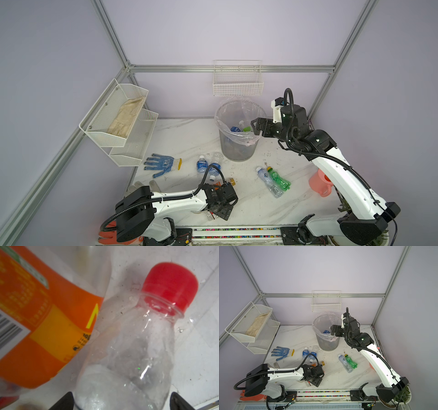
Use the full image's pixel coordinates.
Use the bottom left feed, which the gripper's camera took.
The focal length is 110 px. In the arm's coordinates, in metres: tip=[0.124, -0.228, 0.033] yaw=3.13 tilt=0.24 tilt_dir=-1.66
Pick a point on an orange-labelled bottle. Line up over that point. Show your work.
Orange-labelled bottle: pixel (23, 319)
Going straight down, the gripper lands at: (121, 385)
Gap right in the image ~ -0.062 m
Gap up in the image ~ 0.067 m
Image right, in the arm's axes = (cos(yaw), sin(yaw)) = (cos(3.13), sin(3.13)) = (-1.000, 0.012)
Image up, in the arm's axes = (-sin(yaw), cos(yaw)) = (-0.012, -1.000)
Move = gap right * image right + gap up * image up = -0.062 * (-1.000, 0.012) + 0.067 * (-0.012, -1.000) = (0.061, -0.068) m
Goal = tip + move = (0.124, -0.228) + (0.061, -0.068) = (0.185, -0.296) m
Length of the move = sqrt(0.061**2 + (-0.068)**2) = 0.091 m
Lined up before moving (within 0.02 m)? 0.091 >= 0.02, so no
